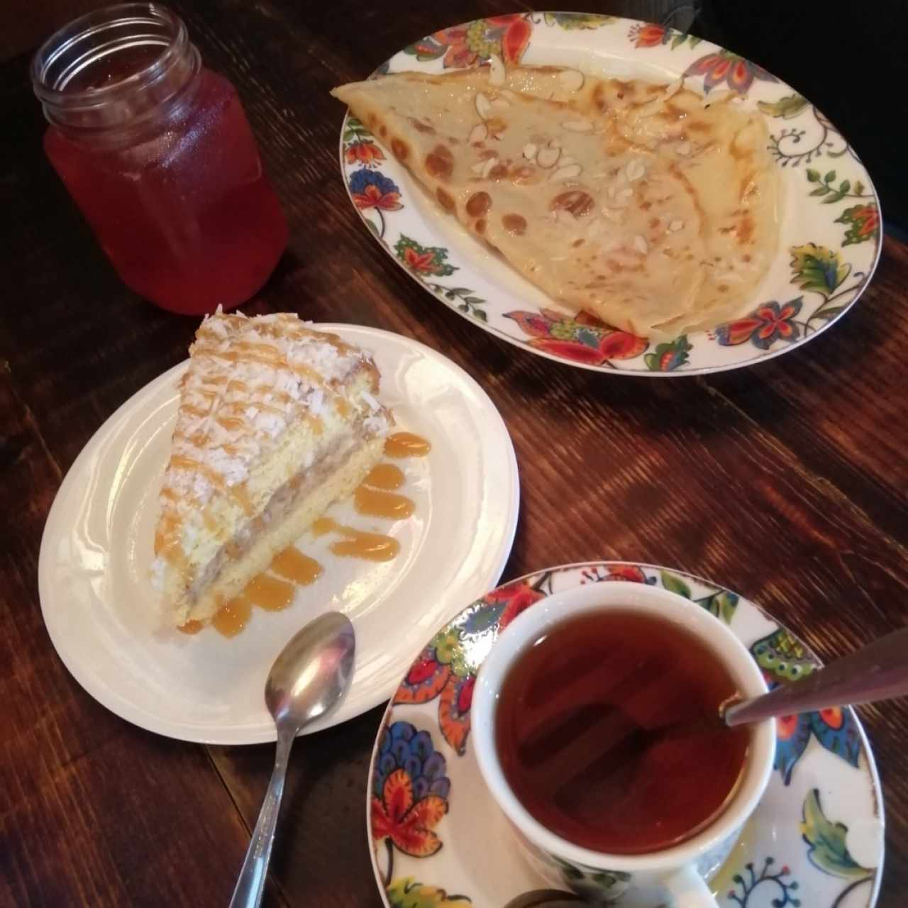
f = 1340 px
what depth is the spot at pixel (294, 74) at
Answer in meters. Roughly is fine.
Roughly 0.69 m
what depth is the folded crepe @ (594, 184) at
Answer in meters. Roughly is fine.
Roughly 0.61 m
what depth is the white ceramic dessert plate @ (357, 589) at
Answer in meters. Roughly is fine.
Roughly 0.48 m
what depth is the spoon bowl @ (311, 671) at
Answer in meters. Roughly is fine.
Roughly 0.45 m
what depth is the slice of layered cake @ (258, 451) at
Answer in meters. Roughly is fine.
Roughly 0.49 m
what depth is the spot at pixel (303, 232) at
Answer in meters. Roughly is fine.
Roughly 0.60 m
